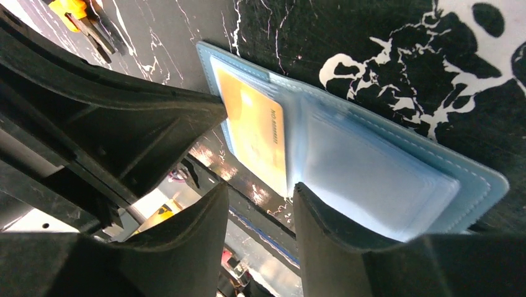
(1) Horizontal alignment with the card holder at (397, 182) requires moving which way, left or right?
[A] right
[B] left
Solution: A
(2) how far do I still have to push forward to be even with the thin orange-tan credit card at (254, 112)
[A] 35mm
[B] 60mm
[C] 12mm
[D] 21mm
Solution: A
